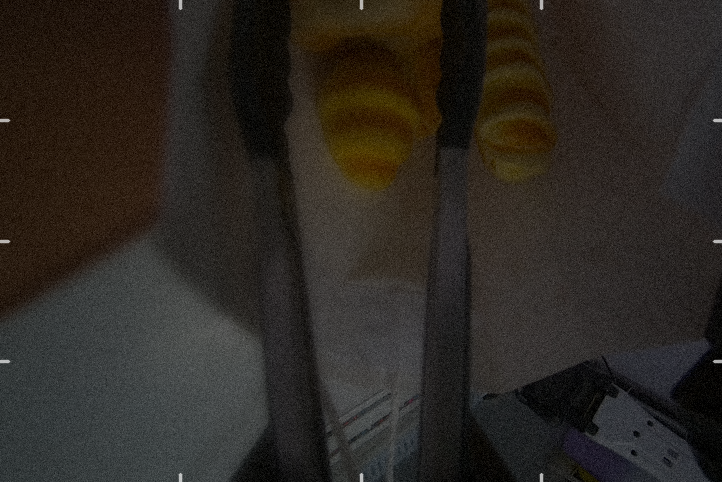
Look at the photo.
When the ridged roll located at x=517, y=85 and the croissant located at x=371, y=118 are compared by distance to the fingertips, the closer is the croissant.
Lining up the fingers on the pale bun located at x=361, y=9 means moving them 0 cm left and 11 cm up.
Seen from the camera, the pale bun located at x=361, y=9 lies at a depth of 15 cm.
